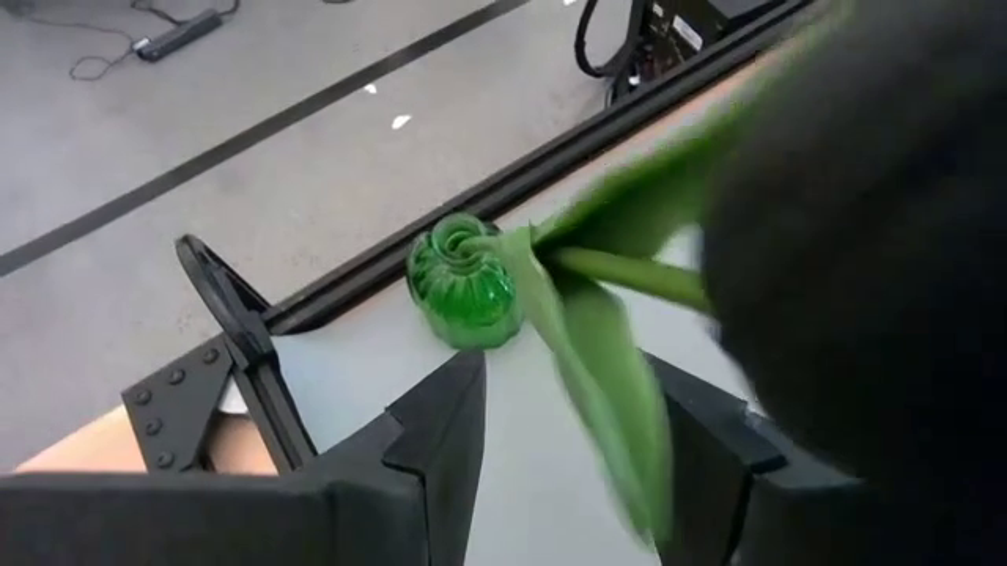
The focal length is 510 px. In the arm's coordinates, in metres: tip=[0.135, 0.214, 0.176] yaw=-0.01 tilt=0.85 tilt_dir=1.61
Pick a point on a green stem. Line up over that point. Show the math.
Green stem: pixel (606, 271)
Going straight down, the gripper lands at: (554, 377)
Error right in the picture: about 0.007 m
Error up in the picture: about 0.003 m
Picture right, in the arm's axes = (cos(yaw), sin(yaw)) = (cos(-0.01), sin(-0.01)) = (1.000, -0.010)
Picture up, in the arm's axes = (-sin(yaw), cos(yaw)) = (0.010, 1.000)
Move = error right * picture right + error up * picture up = 0.007 * (1.000, -0.010) + 0.003 * (0.010, 1.000) = (0.007, 0.003) m
New position = tip + move = (0.135, 0.214) + (0.007, 0.003) = (0.142, 0.217) m
Length of the move = sqrt(0.007^2 + 0.003^2) = 0.008 m
Lined up before moving (within 0.02 m)? 0.008 < 0.02, so yes
